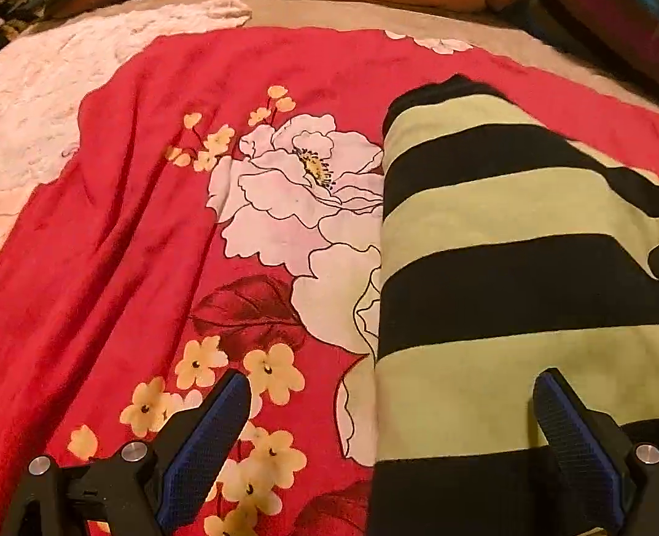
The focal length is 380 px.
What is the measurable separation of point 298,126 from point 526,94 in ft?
0.86

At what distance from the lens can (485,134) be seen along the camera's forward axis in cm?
17.7

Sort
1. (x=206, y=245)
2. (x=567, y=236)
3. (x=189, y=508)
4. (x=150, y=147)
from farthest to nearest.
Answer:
(x=150, y=147) > (x=206, y=245) > (x=567, y=236) > (x=189, y=508)

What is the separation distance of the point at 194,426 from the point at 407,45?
445 millimetres

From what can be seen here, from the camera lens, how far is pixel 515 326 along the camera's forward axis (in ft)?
0.40

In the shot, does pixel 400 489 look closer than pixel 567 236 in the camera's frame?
Yes

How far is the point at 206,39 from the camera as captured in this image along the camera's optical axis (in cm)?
36.1

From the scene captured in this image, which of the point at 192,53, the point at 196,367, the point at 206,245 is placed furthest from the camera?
the point at 192,53

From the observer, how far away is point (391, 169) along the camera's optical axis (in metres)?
0.21

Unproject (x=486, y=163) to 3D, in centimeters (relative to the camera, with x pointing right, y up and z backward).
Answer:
(7.5, 5.1, -16.8)

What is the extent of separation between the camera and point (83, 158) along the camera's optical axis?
237 millimetres

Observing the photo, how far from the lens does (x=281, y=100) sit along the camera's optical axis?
0.991 feet

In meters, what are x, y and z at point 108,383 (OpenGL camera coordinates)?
(-0.110, -0.054, -0.157)

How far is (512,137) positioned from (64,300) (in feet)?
0.83

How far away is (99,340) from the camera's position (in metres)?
0.17

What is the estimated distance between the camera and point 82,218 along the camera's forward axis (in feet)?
0.70

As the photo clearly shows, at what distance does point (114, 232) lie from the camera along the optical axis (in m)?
0.20

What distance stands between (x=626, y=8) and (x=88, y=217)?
809 millimetres

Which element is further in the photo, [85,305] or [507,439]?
[85,305]

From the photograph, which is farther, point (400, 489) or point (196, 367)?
point (196, 367)

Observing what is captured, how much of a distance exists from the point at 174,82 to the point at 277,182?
0.17 m

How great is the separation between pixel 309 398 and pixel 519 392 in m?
0.09

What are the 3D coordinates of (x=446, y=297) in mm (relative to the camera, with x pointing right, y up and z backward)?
(44, -11, -139)
